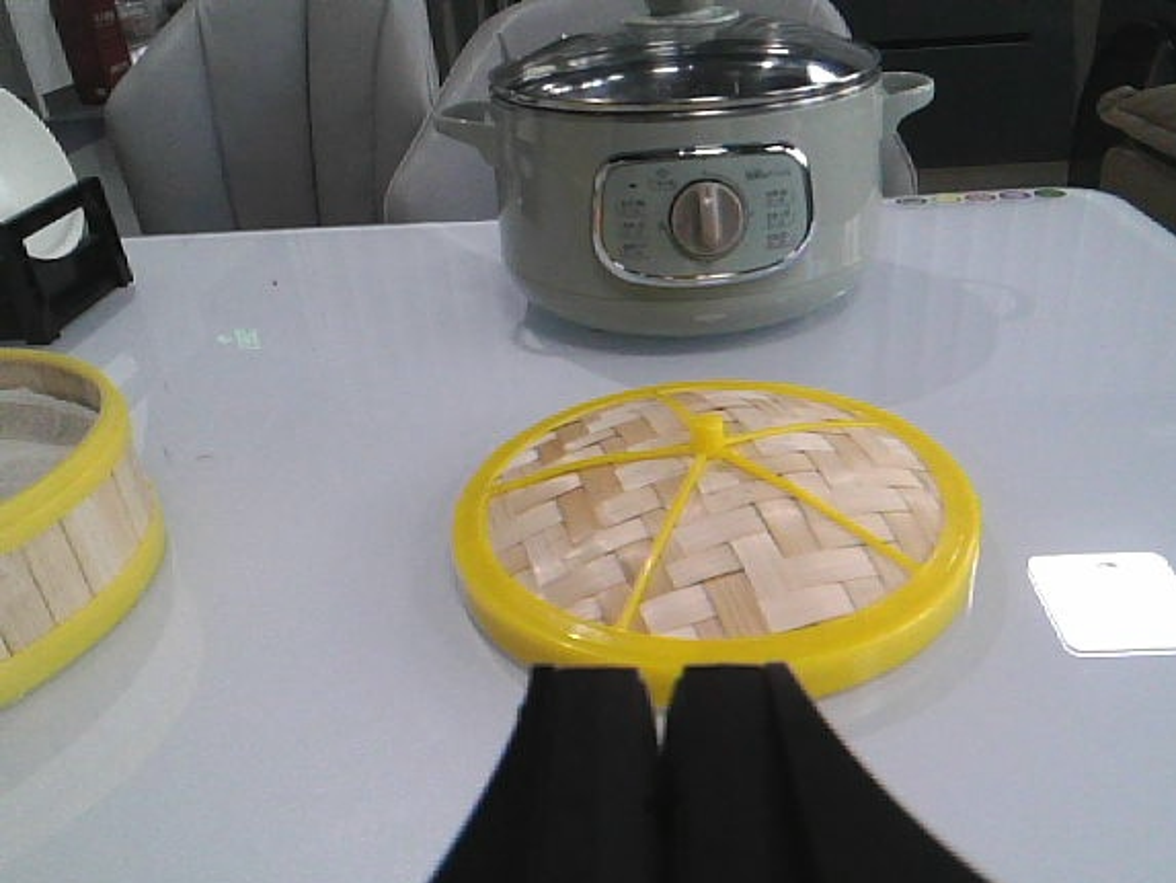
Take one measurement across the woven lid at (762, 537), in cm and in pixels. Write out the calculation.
Actual size ~ 20.7 cm
Edges: (456, 553), (977, 527)
Size in pixels = sqrt((977 - 456)**2 + (553 - 527)**2) = 522 px
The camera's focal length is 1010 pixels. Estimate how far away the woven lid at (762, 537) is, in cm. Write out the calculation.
Depth = focal length * actual size / size in pixels = 1010 * 20.7 / 522 = 40.1 cm
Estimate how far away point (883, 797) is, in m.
0.084
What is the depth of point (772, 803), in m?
0.089
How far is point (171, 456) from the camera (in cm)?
52.4
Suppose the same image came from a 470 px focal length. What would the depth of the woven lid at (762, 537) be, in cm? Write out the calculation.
Depth = focal length * actual size / size in pixels = 470 * 20.7 / 522 = 18.6 cm
